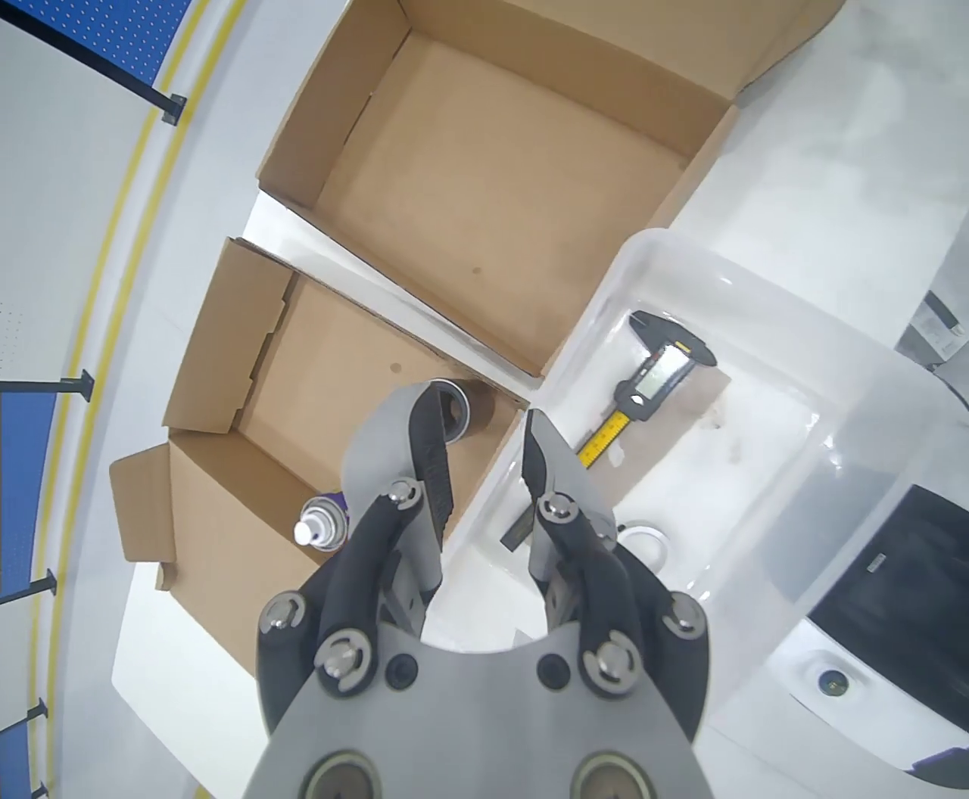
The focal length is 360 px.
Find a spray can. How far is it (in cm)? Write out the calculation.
Position in the image: (322, 521)
Endpoints: (320, 495), (320, 551)
Apparent size = 551 - 495 = 56 px
True size ≈ 4.2 cm
Depth = focal length × true size / apparent size = 360 × 4.2 / 56 = 27.0 cm
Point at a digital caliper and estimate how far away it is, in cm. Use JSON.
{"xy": [658, 369], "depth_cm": 27.6}
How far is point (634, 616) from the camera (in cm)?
6.8
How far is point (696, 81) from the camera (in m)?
0.212
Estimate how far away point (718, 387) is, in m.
0.278
